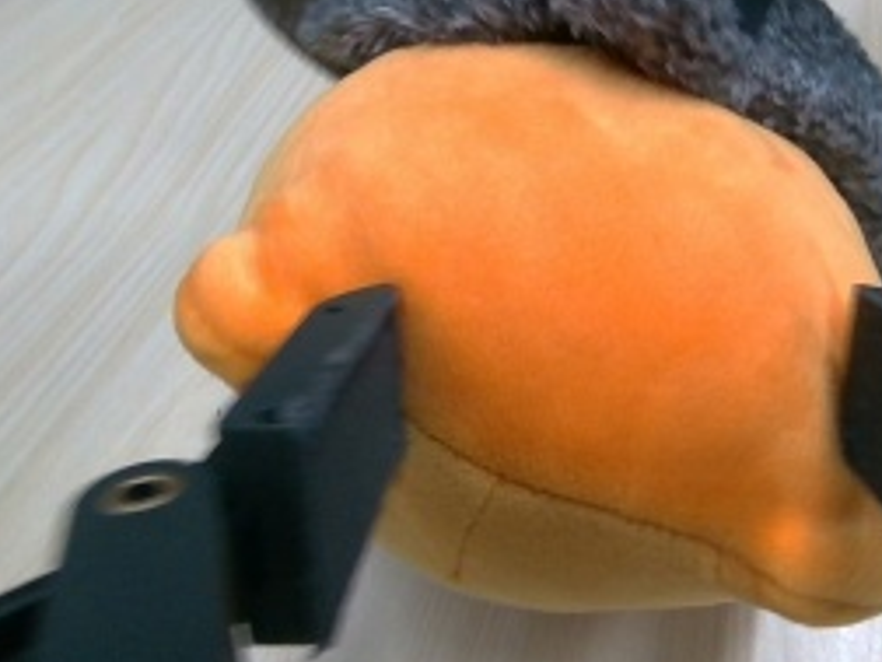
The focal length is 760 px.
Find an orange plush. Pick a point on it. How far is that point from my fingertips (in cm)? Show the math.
Where the fingertips would meet: pixel (621, 337), depth: about 11.4 cm
Orange plush: pixel (614, 243), depth: about 9.4 cm
Forward = object depth - fingertip depth = 9.4 - 11.4 = -2.0 cm
Right of the fingertips: about -0.3 cm
Down from the fingertips: about -1.3 cm
Straight-line distance = sqrt(forward^2 + right^2 + down^2) = sqrt((-2.0)^2 + (-0.3)^2 + (-1.3)^2) = 2.4 cm
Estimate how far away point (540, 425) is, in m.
0.094
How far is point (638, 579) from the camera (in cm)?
11.7
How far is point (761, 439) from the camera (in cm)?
9.1
